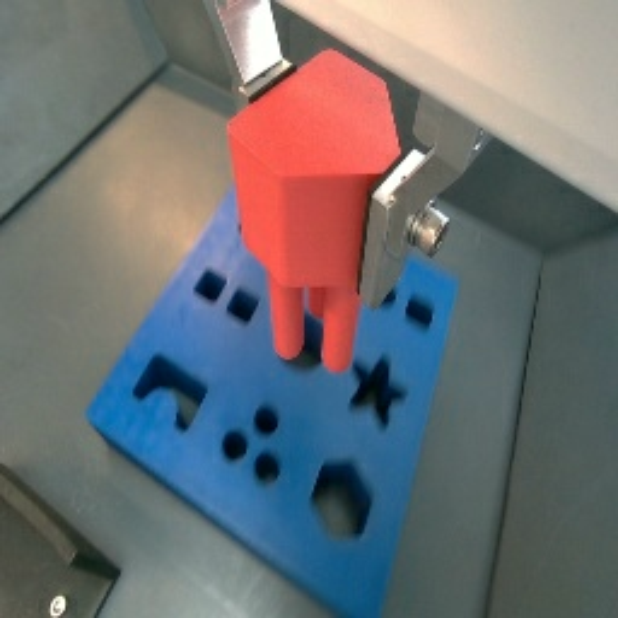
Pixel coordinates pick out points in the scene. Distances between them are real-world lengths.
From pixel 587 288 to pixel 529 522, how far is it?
0.18 meters

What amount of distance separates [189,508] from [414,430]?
7.12 inches

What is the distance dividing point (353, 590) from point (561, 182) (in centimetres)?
35.4

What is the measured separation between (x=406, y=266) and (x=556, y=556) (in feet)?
0.65

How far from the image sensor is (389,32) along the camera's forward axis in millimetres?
79

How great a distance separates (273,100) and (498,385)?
0.33 meters

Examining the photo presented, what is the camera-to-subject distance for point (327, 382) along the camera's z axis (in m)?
0.29

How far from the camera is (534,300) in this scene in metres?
0.41

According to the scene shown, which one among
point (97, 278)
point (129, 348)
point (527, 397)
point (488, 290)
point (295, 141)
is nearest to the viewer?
point (295, 141)

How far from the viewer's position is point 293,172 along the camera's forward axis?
0.11m

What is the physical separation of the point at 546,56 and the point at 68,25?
554 mm

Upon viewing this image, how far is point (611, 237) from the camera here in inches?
14.15

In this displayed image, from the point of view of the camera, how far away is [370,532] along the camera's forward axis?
252 mm

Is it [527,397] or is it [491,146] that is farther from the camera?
[491,146]

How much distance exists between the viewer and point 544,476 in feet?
0.95

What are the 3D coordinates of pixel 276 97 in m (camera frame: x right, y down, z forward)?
(-0.008, -0.052, 0.123)

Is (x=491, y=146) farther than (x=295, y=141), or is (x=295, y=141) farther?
(x=491, y=146)

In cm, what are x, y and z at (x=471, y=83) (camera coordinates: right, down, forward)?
(3.3, -3.3, 7.2)

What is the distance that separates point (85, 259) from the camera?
390mm

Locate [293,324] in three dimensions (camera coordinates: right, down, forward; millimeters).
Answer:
(-4, 5, 167)

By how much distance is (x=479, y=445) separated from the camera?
1.096 feet

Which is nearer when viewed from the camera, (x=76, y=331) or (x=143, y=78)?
(x=76, y=331)

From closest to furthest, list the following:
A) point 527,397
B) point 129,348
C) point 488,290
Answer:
point 129,348 < point 527,397 < point 488,290
